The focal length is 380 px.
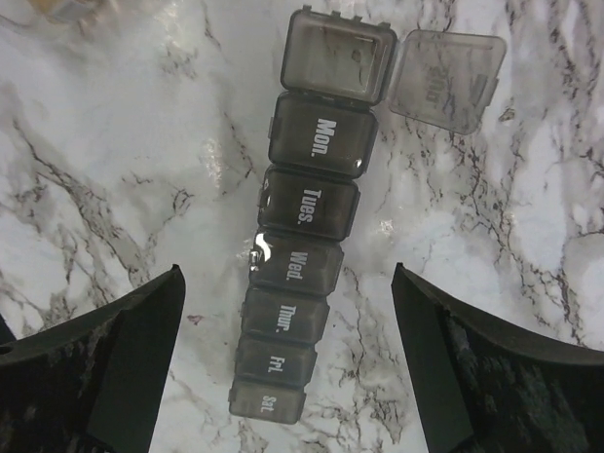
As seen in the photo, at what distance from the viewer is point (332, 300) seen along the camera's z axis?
0.668 ft

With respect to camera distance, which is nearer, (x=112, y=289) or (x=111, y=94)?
(x=111, y=94)

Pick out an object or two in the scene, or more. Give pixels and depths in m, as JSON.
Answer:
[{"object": "containers", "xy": [303, 255], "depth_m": 0.166}]

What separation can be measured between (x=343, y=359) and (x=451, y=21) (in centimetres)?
17.6

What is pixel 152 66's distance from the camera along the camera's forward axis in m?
0.159

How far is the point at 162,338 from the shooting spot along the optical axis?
0.125 meters

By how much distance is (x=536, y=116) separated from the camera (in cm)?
16.3

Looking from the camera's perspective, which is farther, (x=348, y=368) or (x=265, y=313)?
(x=348, y=368)

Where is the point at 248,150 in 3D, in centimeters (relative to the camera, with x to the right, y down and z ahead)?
(-2.4, -3.4, 17.3)

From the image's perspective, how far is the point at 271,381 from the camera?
7.75 inches

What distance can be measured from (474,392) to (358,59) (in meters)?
0.111

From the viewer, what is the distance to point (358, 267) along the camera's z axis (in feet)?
0.640

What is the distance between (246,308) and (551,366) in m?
0.142

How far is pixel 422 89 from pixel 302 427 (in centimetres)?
21.0

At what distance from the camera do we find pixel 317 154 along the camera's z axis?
0.149 meters

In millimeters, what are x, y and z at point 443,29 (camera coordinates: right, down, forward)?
(56, -78, 151)

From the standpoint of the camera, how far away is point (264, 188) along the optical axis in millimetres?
158

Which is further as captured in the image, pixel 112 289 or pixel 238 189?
pixel 112 289
